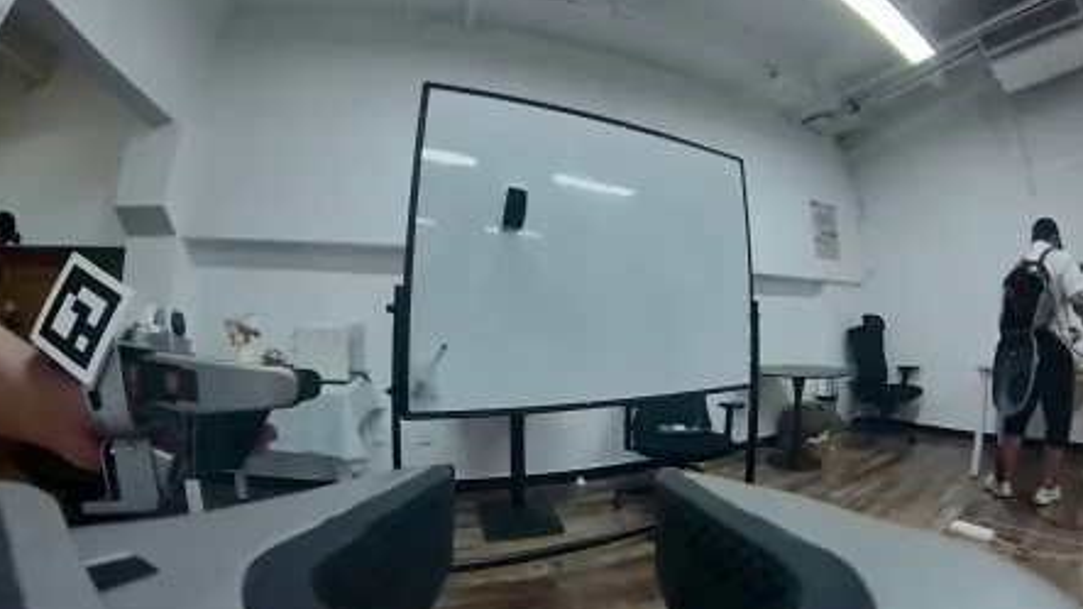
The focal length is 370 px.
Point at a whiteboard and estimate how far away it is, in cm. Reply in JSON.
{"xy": [583, 255], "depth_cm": 107.5}
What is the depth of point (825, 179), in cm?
325.9
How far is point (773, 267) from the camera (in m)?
2.878
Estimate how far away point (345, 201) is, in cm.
198.1
